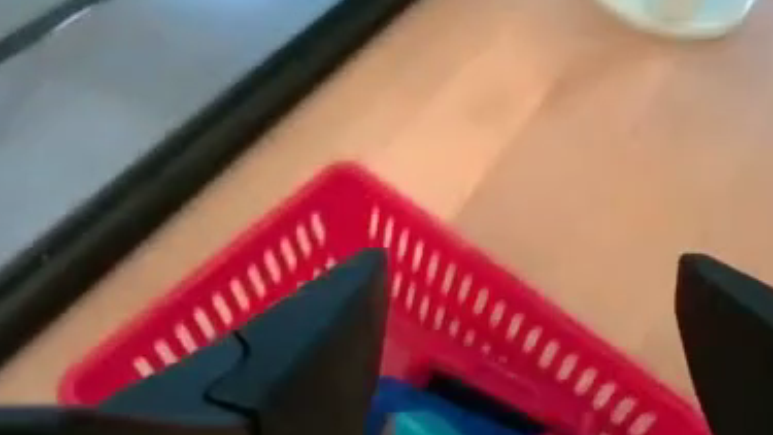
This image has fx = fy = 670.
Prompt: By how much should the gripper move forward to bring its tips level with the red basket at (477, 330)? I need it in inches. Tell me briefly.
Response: The approach depth from the fingertips to the red basket at (477, 330) is about 4 in.

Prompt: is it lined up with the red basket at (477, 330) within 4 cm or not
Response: Nope

